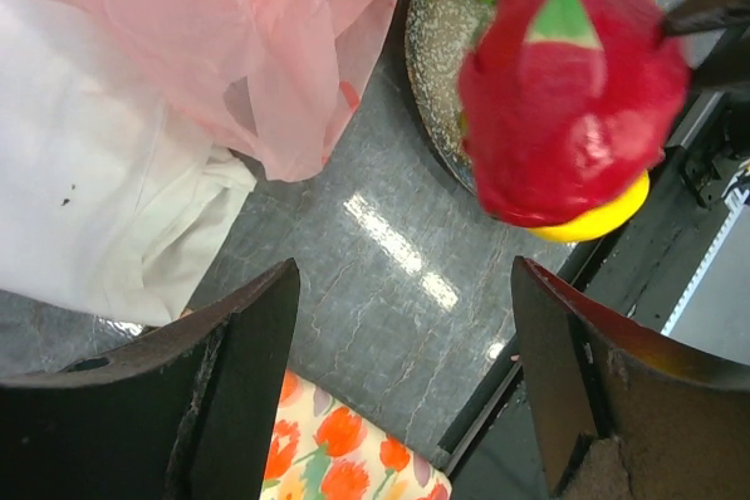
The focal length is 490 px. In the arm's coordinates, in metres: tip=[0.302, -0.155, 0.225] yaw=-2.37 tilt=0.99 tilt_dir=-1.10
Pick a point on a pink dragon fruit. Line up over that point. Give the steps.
Pink dragon fruit: pixel (573, 94)
Where the gripper would land: (282, 248)
Gap right in the picture ~ 0.064 m
Gap up in the picture ~ 0.060 m
Picture right, in the arm's axes = (cos(yaw), sin(yaw)) = (cos(-2.37), sin(-2.37)) = (-0.717, -0.697)
Picture up, in the arm's axes = (-sin(yaw), cos(yaw)) = (0.697, -0.717)
Move = gap right * picture right + gap up * picture up = 0.064 * (-0.717, -0.697) + 0.060 * (0.697, -0.717) = (-0.004, -0.088) m
Target = tip + move = (0.302, -0.155) + (-0.004, -0.088) = (0.298, -0.243) m
Distance to move = sqrt((-0.004)**2 + (-0.088)**2) = 0.088 m
Already lined up (within 0.02 m)? 0.088 >= 0.02, so no
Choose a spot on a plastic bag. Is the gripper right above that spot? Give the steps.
Plastic bag: pixel (251, 44)
Where the gripper would land: (282, 248)
Gap right in the picture ~ -0.036 m
Gap up in the picture ~ 0.095 m
Picture right, in the arm's axes = (cos(yaw), sin(yaw)) = (cos(-2.37), sin(-2.37)) = (-0.717, -0.697)
Picture up, in the arm's axes = (-sin(yaw), cos(yaw)) = (0.697, -0.717)
Move = gap right * picture right + gap up * picture up = -0.036 * (-0.717, -0.697) + 0.095 * (0.697, -0.717) = (0.092, -0.043) m
Target = tip + move = (0.302, -0.155) + (0.092, -0.043) = (0.394, -0.198) m
Distance to move = sqrt(0.092**2 + (-0.043)**2) = 0.102 m
Lined up (within 0.02 m)? 0.102 >= 0.02, so no
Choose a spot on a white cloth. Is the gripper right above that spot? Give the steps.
White cloth: pixel (101, 219)
Where the gripper would land: (282, 248)
Gap right in the picture ~ -0.102 m
Gap up in the picture ~ 0.018 m
Picture right, in the arm's axes = (cos(yaw), sin(yaw)) = (cos(-2.37), sin(-2.37)) = (-0.717, -0.697)
Picture up, in the arm's axes = (-sin(yaw), cos(yaw)) = (0.697, -0.717)
Move = gap right * picture right + gap up * picture up = -0.102 * (-0.717, -0.697) + 0.018 * (0.697, -0.717) = (0.086, 0.058) m
Target = tip + move = (0.302, -0.155) + (0.086, 0.058) = (0.388, -0.097) m
Distance to move = sqrt(0.086**2 + 0.058**2) = 0.104 m
Lined up (within 0.02 m)? 0.104 >= 0.02, so no
